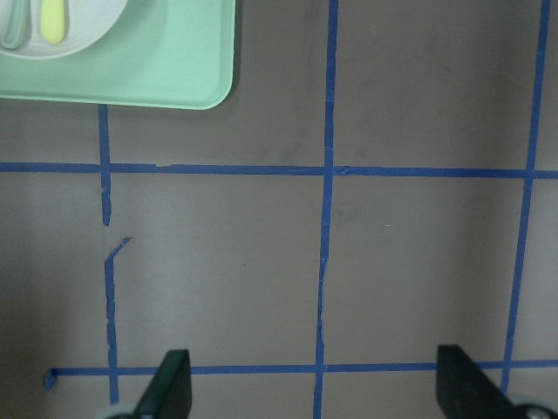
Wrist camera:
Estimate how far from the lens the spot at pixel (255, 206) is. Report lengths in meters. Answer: 0.452m
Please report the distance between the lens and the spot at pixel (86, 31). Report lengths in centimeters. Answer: 41.1cm
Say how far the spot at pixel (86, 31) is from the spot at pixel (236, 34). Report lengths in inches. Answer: 6.0in
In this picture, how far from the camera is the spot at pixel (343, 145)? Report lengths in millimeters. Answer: 448mm
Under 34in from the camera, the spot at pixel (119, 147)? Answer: yes
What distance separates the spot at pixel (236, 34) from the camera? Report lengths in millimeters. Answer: 423mm
